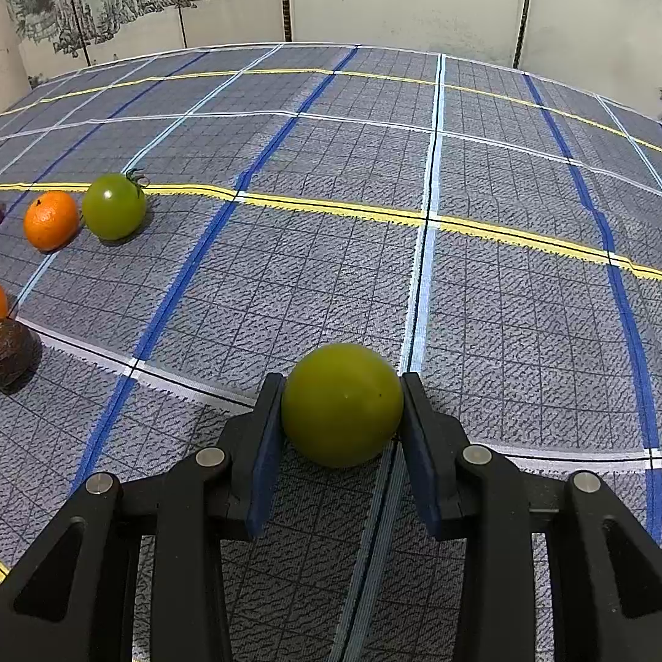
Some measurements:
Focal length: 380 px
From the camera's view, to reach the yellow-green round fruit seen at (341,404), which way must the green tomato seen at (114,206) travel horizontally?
right
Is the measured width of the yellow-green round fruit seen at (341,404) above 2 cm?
Yes.
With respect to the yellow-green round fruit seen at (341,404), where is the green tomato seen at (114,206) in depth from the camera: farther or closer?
farther
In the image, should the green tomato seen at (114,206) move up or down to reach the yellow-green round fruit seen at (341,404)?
down
